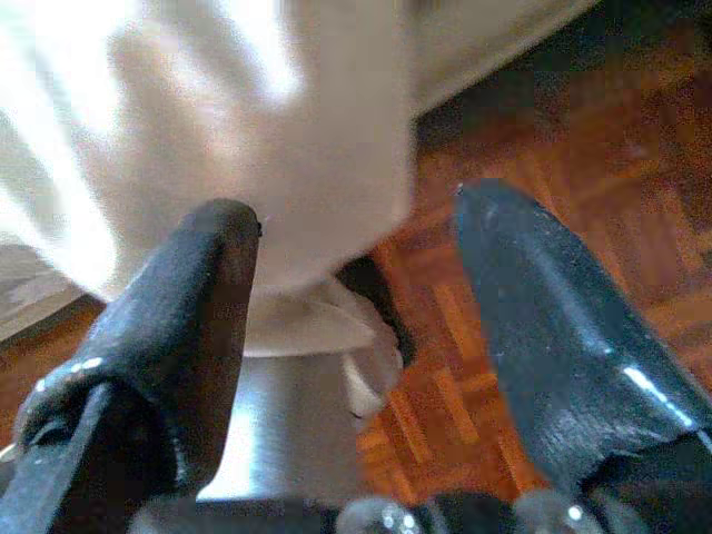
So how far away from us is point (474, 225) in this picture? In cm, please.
about 8.9 cm

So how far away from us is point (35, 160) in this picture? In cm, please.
about 8.3 cm

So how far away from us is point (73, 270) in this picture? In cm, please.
about 8.9 cm

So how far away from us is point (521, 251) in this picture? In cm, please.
about 7.0 cm

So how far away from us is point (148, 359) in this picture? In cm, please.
about 5.6 cm

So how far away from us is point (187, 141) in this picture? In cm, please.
about 9.1 cm

